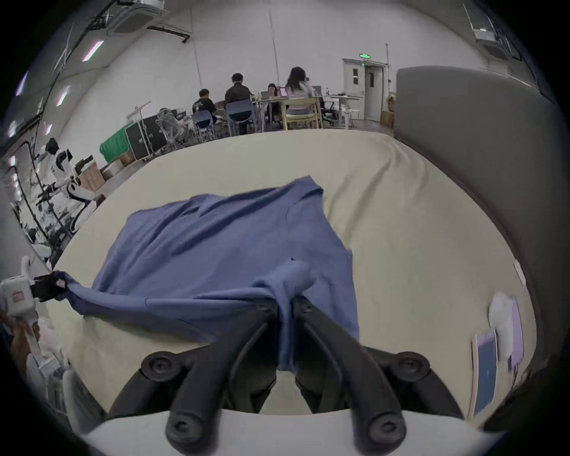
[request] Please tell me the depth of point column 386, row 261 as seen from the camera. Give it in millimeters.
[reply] 252mm
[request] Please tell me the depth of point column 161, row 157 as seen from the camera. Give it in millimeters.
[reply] 1144mm
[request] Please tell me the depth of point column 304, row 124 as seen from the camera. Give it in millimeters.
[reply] 2469mm
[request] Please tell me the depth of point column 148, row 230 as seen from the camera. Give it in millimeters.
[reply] 376mm
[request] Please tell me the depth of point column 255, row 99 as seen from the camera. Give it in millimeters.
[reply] 3008mm
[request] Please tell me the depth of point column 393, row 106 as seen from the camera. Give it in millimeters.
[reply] 3648mm
